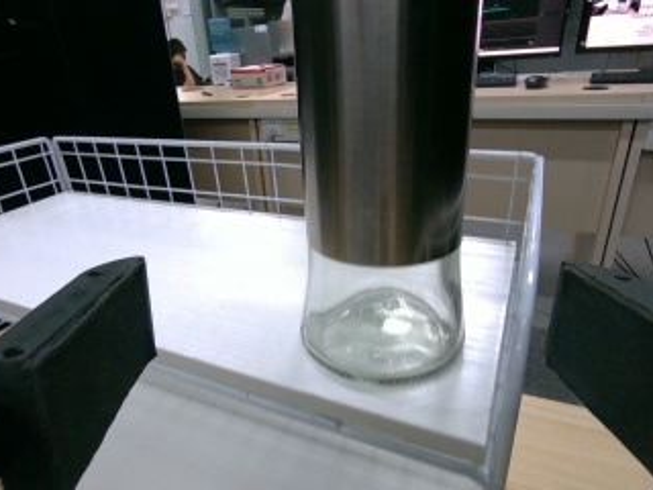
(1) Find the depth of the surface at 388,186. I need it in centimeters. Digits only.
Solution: 13.0
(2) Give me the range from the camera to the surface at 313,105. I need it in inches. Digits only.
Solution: 5.2
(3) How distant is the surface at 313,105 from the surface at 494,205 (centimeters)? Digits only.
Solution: 140.2
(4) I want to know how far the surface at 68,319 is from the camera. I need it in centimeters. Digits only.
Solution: 6.7
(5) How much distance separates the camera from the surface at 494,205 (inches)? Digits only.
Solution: 56.1
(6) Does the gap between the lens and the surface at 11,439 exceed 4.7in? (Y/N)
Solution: N
